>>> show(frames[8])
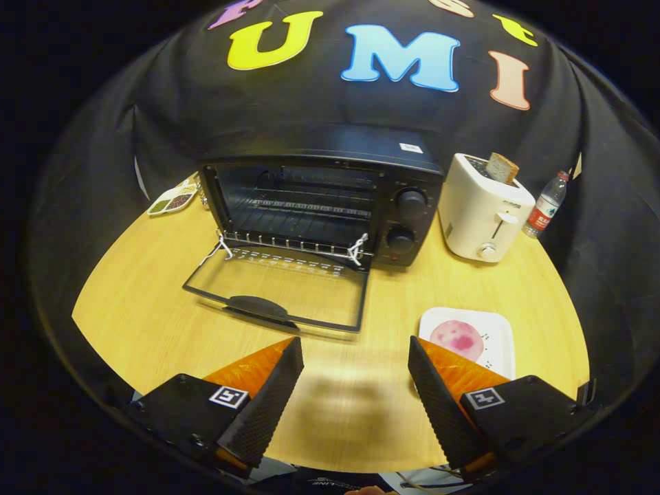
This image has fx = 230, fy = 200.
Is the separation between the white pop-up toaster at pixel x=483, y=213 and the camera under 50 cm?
yes
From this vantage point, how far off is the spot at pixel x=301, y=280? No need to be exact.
34 cm
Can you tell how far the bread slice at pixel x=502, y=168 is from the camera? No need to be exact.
31 cm
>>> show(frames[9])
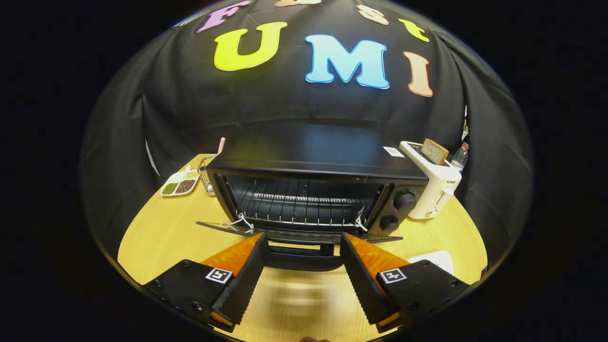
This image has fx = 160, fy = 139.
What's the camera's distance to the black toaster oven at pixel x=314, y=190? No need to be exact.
36 cm
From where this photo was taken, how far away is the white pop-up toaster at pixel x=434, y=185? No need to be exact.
26 cm
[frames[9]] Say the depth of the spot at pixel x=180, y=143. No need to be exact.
53 cm
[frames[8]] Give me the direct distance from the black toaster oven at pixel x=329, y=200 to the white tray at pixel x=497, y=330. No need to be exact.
39 cm
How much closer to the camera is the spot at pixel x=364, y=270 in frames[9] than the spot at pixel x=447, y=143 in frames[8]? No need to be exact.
50 cm
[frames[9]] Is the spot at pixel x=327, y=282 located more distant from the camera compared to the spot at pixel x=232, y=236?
no
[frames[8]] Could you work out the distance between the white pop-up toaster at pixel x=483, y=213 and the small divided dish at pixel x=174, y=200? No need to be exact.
73 cm
